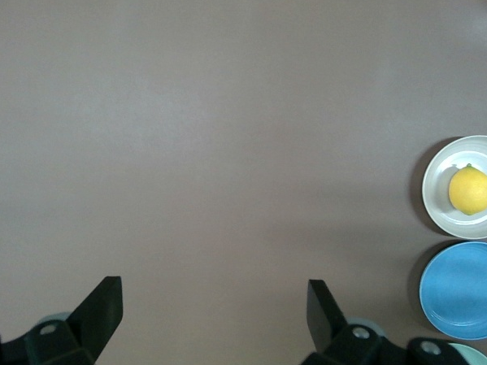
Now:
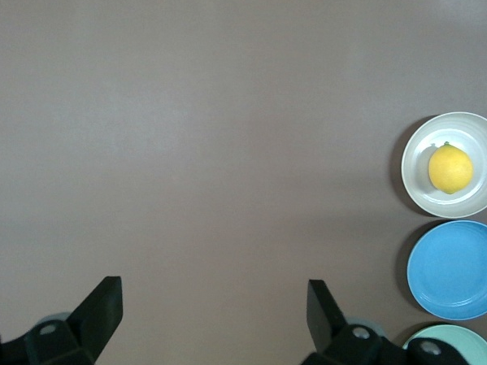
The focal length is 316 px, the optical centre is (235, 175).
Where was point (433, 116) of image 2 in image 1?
[458, 138]
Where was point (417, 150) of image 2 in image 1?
[439, 170]
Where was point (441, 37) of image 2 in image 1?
[471, 61]
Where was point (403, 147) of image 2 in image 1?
[426, 165]
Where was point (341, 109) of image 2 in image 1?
[368, 123]
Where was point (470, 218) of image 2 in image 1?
[486, 240]
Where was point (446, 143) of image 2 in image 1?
[469, 165]
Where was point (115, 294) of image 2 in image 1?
on the gripper
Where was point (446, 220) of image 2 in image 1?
[462, 240]
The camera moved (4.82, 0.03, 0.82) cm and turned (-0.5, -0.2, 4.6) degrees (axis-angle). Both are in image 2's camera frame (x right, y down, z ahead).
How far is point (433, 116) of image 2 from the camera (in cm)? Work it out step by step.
Same point in image 1: (458, 138)
Lens distortion: small
With the camera's turn undone = (458, 138) rotated by (0.5, 0.2, -4.6) degrees = (456, 117)
Shift in x = 456 - 433 = 23 px
Pixels from centre = 456 - 235 = 221 px
Depth = (focal length * move right - pixels from centre * move ahead) / shift = (316 * 4.82 - 221 * 0.82) / 23 = (1523.12 - 181.22) / 23 = 1341.9 / 23 = 58.3 cm
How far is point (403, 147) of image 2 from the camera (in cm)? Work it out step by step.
Same point in image 1: (426, 165)
Lens distortion: small
With the camera's turn undone = (426, 165) rotated by (0.5, 0.2, -4.6) degrees = (426, 147)
Shift in x = 426 - 403 = 23 px
Pixels from centre = 426 - 235 = 191 px
Depth = (focal length * move right - pixels from centre * move ahead) / shift = (316 * 4.82 - 191 * 0.82) / 23 = (1523.12 - 156.62) / 23 = 1366.5 / 23 = 59.4 cm
